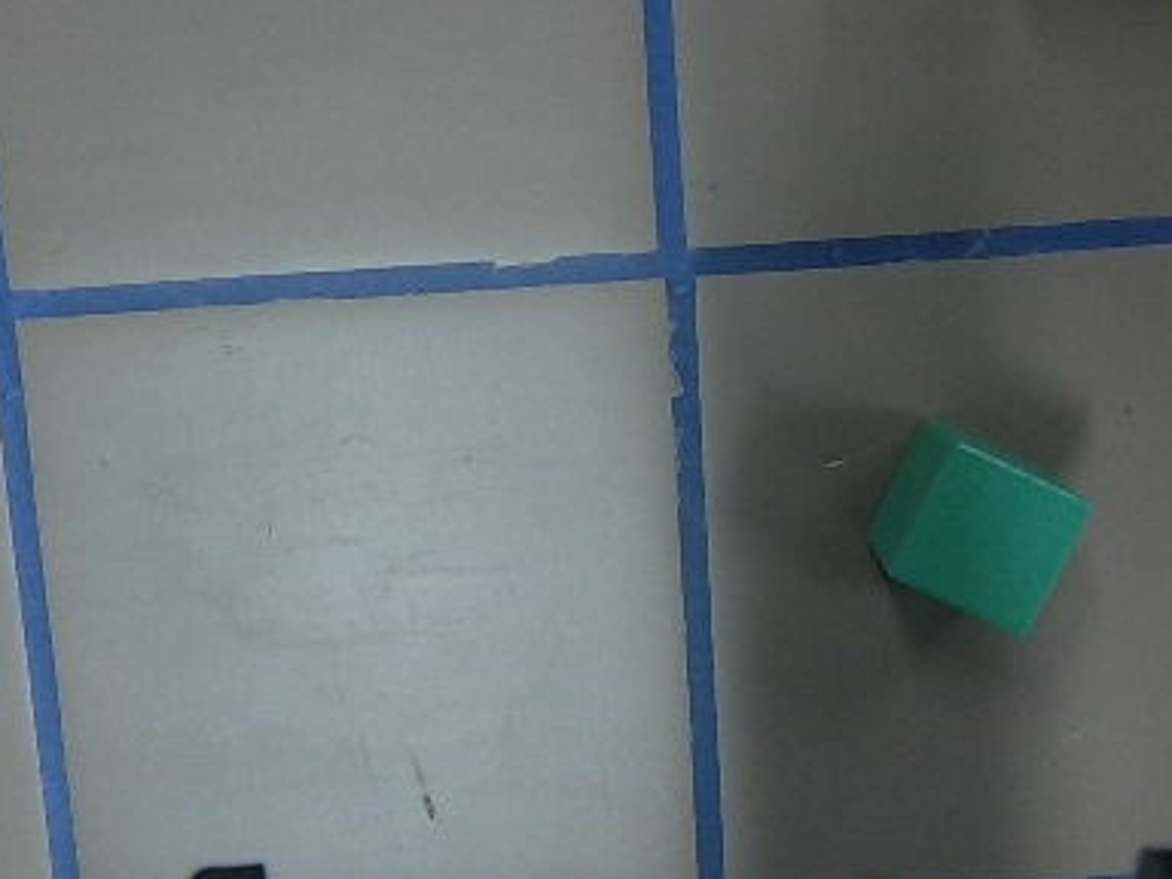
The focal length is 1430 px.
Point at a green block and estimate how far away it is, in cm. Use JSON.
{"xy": [981, 529], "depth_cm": 46.9}
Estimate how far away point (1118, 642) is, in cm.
52.5
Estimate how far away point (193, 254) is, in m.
0.50
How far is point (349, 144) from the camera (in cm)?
49.2
